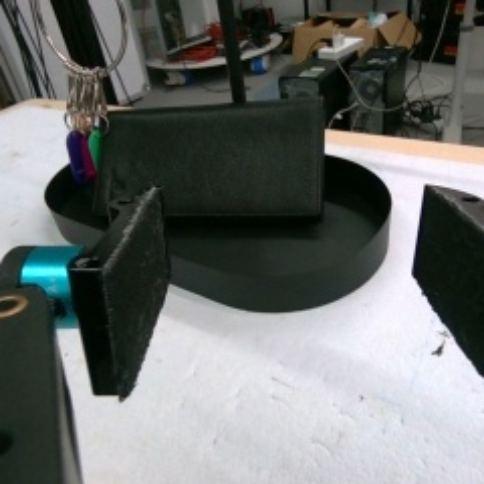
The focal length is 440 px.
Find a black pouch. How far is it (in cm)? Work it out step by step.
Position in the image: (230, 156)
Opposite edges: (101, 157), (323, 157)
Size in the image = 323 - 101 = 222 px
Physical size: about 18.2 cm
Depth = focal length * physical size / size in the image = 440 * 18.2 / 222 = 36.1 cm
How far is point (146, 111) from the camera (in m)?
0.358
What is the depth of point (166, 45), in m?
3.036
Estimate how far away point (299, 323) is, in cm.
25.6
